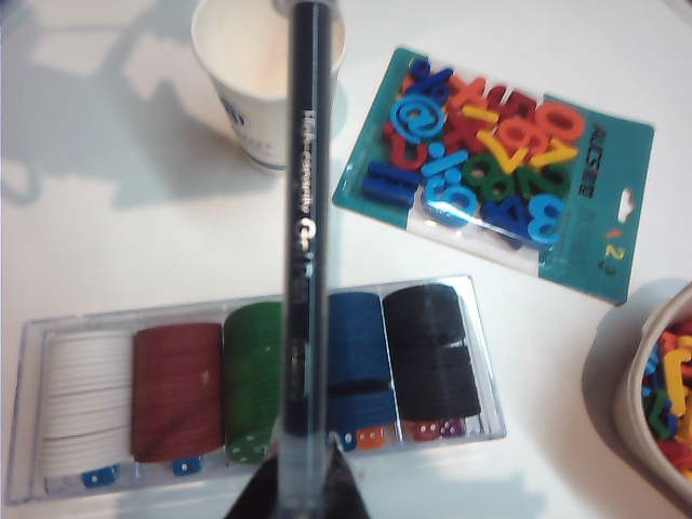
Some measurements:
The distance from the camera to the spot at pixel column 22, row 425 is 0.24 meters.
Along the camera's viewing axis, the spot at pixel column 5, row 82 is 0.31 meters out.
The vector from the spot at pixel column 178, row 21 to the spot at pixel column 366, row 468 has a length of 0.31 meters.
